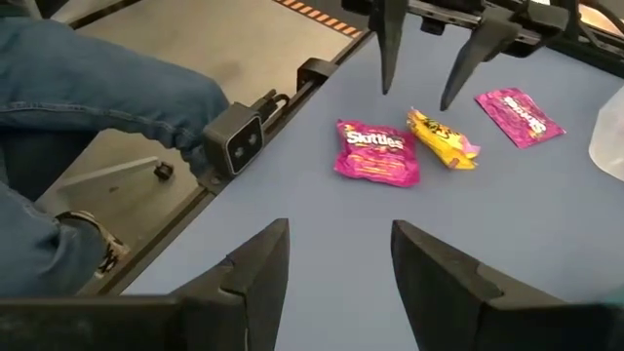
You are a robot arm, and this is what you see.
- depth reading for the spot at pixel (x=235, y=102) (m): 0.26
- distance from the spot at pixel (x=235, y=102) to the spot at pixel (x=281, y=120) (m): 0.07
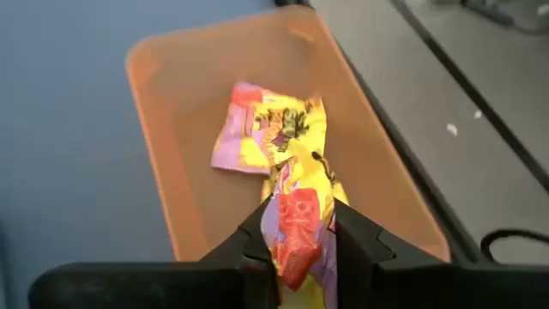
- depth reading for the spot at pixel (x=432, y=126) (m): 1.26
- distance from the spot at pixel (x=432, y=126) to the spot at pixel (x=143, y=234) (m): 1.35
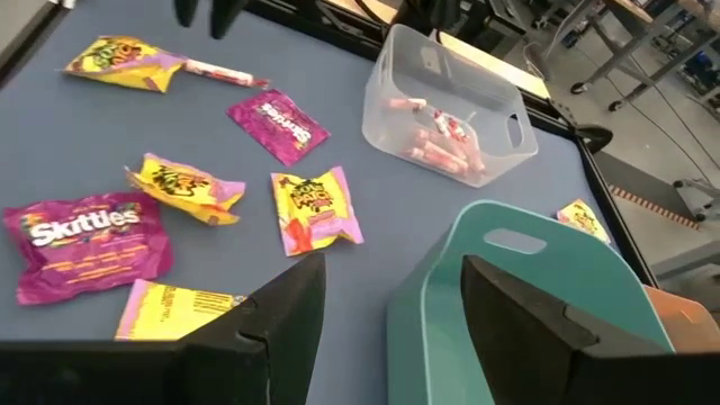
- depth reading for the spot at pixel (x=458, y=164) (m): 0.42
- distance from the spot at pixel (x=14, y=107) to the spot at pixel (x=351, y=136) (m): 0.28
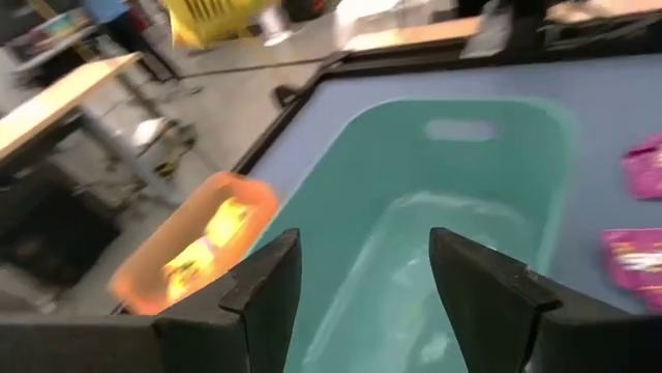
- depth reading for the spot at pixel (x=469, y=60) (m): 0.51
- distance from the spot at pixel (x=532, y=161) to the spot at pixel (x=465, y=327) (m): 0.24
